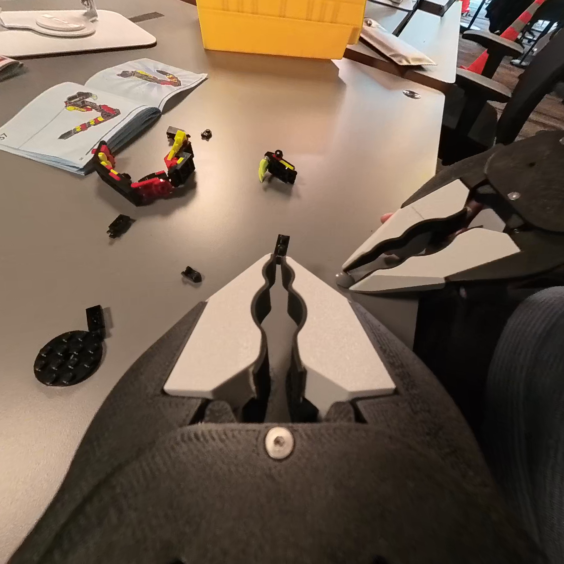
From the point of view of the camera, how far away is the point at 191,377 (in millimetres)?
67

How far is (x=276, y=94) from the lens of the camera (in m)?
0.37

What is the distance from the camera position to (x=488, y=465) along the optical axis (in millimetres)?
180

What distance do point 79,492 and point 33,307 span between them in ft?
0.53

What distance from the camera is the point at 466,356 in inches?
8.84

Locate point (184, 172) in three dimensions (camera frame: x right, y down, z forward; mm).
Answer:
(-91, -103, 221)

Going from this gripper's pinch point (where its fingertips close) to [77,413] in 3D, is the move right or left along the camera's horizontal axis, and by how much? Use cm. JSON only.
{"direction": "left", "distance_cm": 11.0}

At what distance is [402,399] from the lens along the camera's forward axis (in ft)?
0.20

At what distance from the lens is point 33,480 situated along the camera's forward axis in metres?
0.11

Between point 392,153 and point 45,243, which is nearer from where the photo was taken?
point 45,243

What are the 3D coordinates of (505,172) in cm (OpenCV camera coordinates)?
(14.4, -7.1, 15.3)

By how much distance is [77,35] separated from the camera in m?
0.35

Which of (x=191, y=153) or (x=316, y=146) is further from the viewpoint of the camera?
(x=316, y=146)

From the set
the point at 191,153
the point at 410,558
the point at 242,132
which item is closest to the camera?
the point at 410,558

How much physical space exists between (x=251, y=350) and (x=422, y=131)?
461mm

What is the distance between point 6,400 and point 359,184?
0.33 metres

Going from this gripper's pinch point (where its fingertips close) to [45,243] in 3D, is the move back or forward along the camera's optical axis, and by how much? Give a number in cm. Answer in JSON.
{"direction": "forward", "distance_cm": 2.5}

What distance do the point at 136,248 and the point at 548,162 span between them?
283 mm

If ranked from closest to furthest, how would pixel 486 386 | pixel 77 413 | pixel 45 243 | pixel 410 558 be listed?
pixel 410 558 < pixel 77 413 < pixel 45 243 < pixel 486 386

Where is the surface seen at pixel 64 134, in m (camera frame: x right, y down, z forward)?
(-0.212, -0.143, 0.231)

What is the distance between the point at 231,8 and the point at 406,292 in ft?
1.68

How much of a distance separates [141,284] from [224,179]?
5.38 inches

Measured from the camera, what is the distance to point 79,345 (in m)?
0.14

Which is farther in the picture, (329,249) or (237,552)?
(329,249)

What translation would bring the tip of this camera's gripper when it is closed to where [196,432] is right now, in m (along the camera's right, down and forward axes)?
(-0.019, 0.048, -0.100)

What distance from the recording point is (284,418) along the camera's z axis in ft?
0.46

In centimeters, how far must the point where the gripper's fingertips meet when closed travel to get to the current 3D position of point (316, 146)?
22.6
